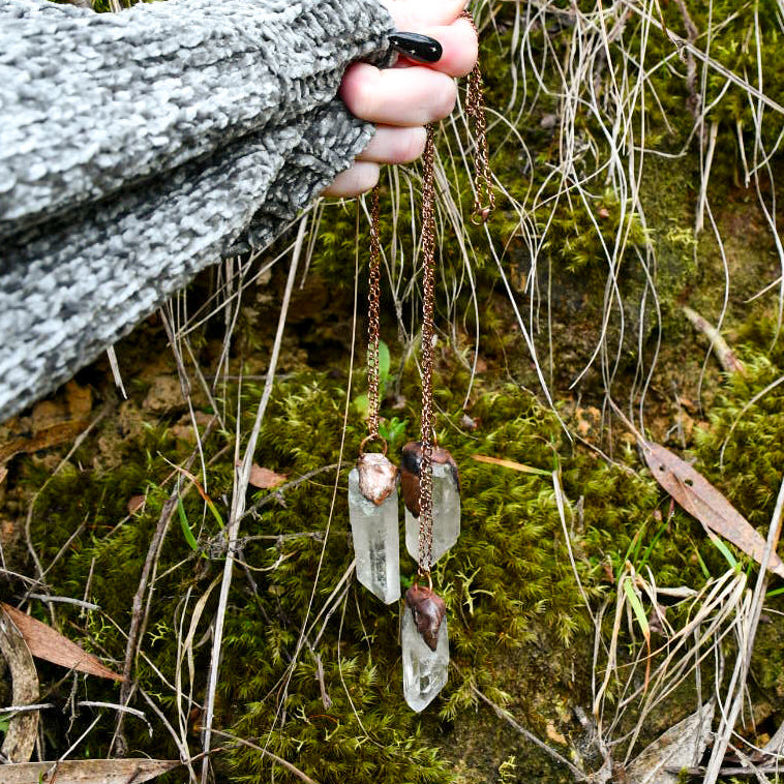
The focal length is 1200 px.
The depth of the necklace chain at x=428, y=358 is 38.1 centimetres.
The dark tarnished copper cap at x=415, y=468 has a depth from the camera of 37.9 centimetres.
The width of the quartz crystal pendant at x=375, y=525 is 1.4 centimetres.
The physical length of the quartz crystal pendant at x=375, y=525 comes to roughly 4.7 centimetres.
